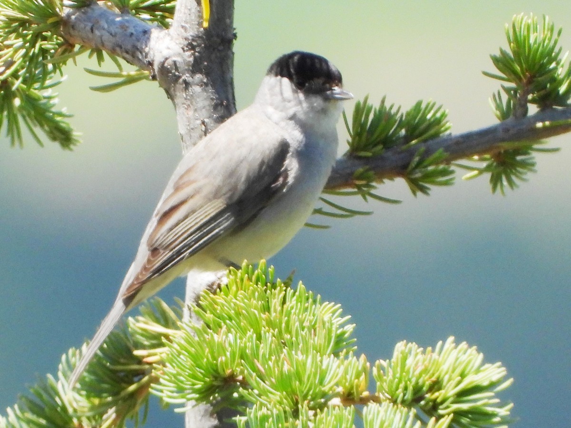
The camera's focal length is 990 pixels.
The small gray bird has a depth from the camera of twelve inches.
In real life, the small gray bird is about five inches long.
